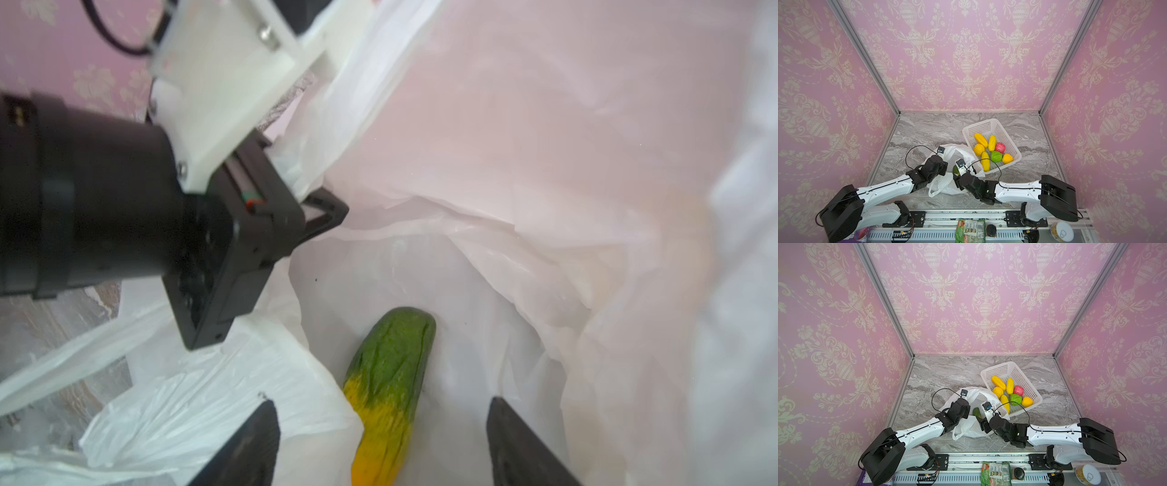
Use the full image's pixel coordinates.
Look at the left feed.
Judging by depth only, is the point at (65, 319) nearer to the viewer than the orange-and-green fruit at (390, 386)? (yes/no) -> no
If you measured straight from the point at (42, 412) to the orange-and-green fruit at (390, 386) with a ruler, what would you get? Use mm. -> 246
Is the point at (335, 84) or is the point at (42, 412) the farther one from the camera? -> point at (42, 412)
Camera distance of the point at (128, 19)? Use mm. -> 426
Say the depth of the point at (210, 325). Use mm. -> 115
